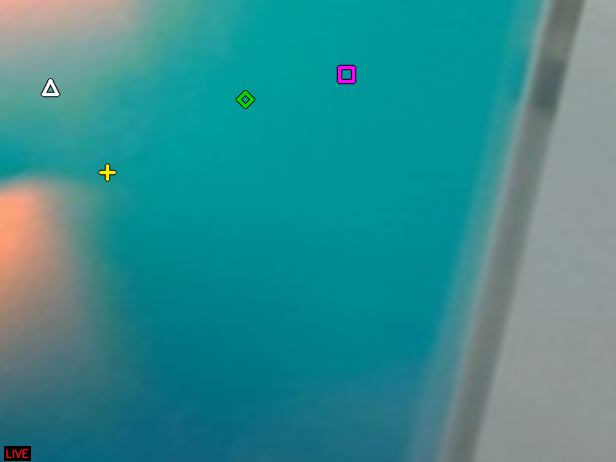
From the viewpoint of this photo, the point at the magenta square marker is 0.103 meters away.
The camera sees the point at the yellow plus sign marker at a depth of 0.103 meters.
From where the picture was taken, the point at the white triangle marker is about 0.099 meters away.
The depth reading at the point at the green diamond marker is 0.103 meters.
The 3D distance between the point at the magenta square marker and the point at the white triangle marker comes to 0.035 meters.
